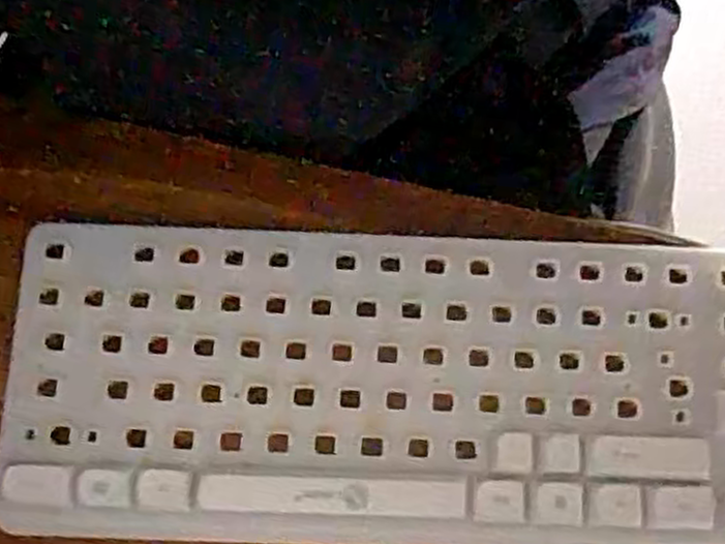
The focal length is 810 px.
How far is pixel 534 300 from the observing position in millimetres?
346

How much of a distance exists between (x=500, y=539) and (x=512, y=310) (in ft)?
0.31

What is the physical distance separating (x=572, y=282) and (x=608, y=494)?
8.9 cm

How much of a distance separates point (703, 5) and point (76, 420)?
46.6 cm

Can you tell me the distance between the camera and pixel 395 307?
13.55 inches

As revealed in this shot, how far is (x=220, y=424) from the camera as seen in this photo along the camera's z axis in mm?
330

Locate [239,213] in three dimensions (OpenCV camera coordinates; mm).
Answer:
(-59, -28, 391)

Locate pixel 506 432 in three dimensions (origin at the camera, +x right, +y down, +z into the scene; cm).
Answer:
(5.9, 6.6, 33.1)

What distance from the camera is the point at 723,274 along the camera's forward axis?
356 mm

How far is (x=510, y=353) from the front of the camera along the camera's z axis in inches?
13.40

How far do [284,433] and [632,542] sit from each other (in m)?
0.14

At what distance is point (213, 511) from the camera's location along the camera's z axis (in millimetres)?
319

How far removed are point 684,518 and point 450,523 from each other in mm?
94

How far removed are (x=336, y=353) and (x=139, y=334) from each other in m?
0.08

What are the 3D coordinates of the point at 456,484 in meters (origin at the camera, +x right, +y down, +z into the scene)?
(0.038, 0.086, 0.324)

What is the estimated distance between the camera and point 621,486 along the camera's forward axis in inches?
12.72

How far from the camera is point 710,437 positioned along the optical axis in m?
0.33

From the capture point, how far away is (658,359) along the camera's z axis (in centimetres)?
34.2
